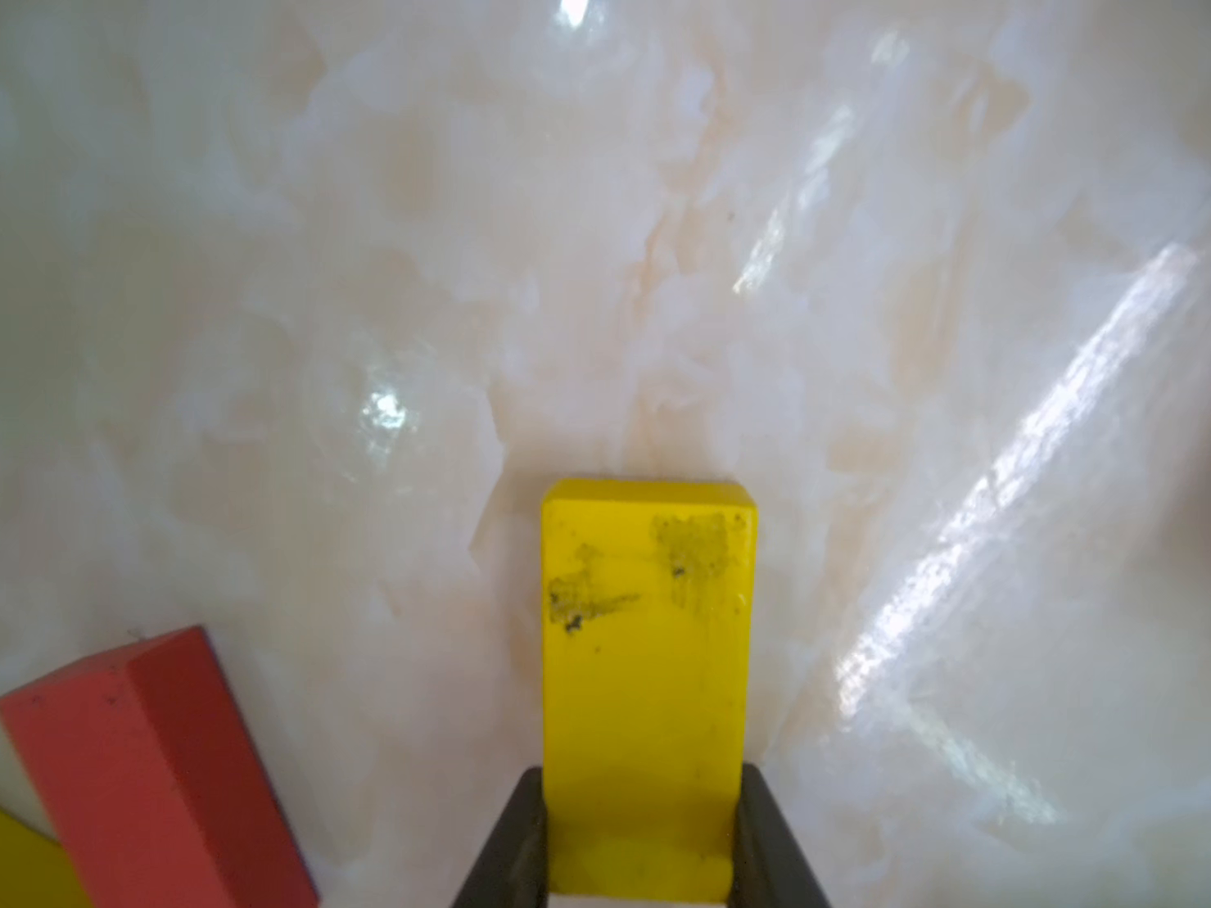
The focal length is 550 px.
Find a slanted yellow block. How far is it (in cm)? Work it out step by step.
Location: (650, 547)
Edges: (543, 688), (745, 694)
Span in pixels = √((745 − 543)² + (694 − 688)²) = 202 px
Actual span ≈ 2.9 cm
Distance = focal length × actual span / span in pixels = 550 × 2.9 / 202 = 7.9 cm
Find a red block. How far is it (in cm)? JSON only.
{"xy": [126, 731], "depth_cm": 9.3}
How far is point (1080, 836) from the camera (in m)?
0.10
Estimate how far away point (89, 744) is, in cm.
9.4
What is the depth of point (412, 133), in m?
0.08
